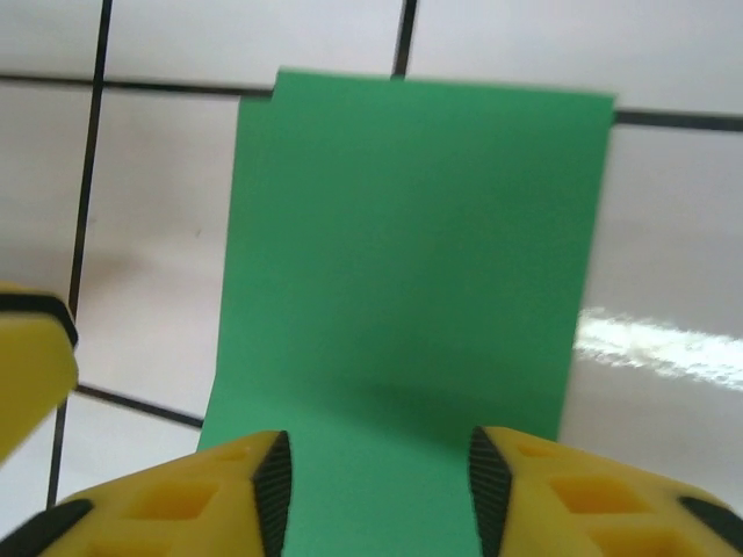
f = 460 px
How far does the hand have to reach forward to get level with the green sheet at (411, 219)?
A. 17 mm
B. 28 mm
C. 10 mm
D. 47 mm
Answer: D.
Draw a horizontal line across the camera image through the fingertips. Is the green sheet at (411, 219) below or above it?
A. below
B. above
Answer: B.
